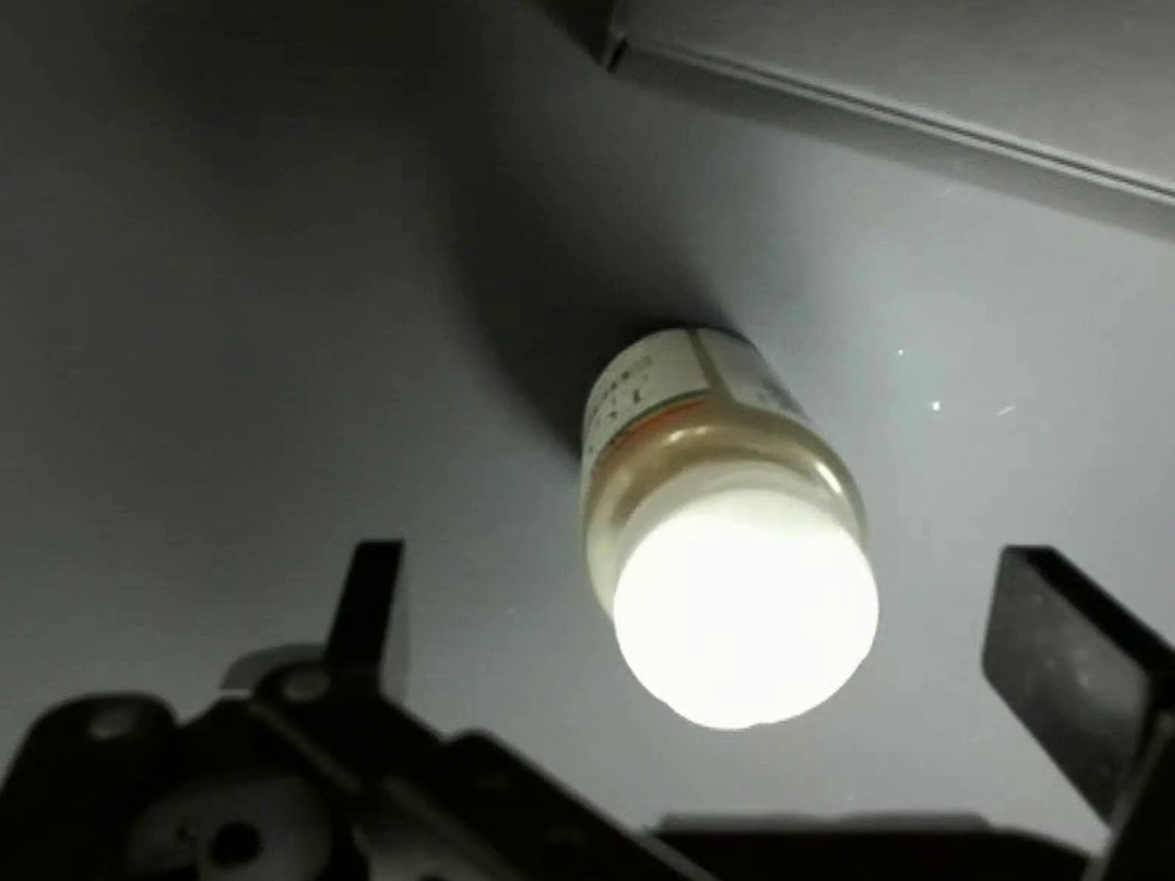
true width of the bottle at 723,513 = 4.6 cm.
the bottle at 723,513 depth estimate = 16.4 cm.
